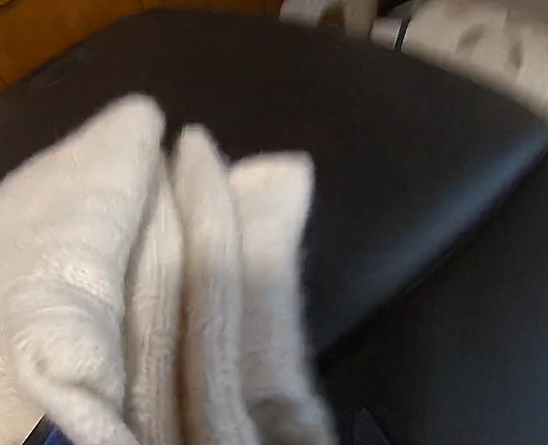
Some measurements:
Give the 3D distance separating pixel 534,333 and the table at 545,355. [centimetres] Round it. 1 cm
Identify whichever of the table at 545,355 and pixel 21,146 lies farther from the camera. Pixel 21,146
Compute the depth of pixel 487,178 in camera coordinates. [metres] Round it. 0.20 m
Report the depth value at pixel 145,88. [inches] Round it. 15 in
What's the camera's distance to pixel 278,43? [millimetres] 378 mm
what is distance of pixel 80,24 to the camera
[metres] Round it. 0.82 m
